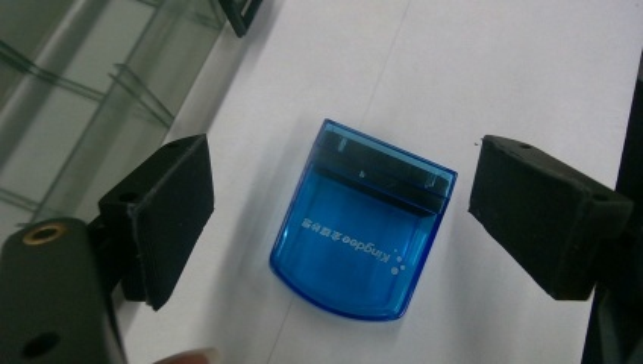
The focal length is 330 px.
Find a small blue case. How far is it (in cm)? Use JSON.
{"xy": [364, 223], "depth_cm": 10.9}
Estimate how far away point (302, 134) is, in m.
0.14
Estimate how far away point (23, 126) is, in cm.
12.9
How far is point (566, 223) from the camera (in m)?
0.07
